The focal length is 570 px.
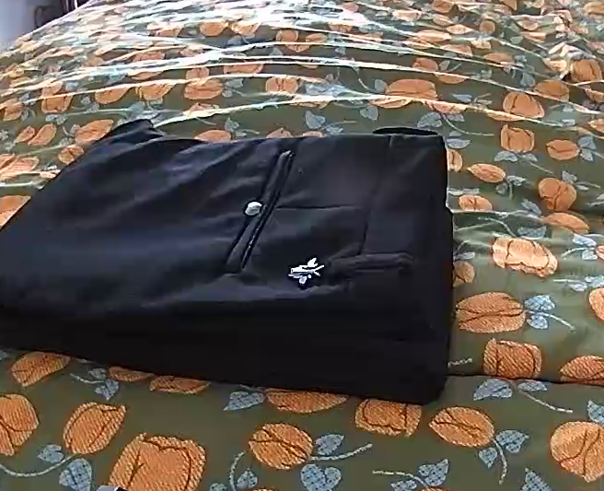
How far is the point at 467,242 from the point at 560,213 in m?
0.120

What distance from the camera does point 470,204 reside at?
0.435m

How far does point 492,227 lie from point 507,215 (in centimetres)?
2.7

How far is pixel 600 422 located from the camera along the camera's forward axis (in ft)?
0.841

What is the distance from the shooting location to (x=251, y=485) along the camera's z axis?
0.795ft

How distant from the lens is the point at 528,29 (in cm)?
83.6

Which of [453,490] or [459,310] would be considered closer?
[453,490]

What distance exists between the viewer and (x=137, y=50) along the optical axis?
80.2 centimetres

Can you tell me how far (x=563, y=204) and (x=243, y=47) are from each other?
1.600 feet

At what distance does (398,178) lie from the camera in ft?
1.173

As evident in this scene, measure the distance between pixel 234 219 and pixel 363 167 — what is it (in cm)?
9.1

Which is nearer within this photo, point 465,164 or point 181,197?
point 181,197

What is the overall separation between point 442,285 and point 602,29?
73.8 cm

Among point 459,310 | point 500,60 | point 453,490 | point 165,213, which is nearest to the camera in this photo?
point 453,490

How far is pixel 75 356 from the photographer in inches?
12.50

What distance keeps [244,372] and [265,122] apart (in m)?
0.308

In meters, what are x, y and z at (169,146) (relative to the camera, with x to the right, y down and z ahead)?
(-0.110, -0.083, 0.457)

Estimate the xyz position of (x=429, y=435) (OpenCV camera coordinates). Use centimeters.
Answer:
(6.2, 9.2, 26.2)

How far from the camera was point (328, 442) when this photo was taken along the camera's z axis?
0.858ft

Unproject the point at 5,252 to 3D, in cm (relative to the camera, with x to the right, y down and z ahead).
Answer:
(-19.9, -0.1, 34.5)

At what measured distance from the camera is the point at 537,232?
0.402m

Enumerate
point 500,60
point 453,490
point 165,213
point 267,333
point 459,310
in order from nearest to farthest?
point 453,490 → point 267,333 → point 459,310 → point 165,213 → point 500,60

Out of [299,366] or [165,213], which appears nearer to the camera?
[299,366]
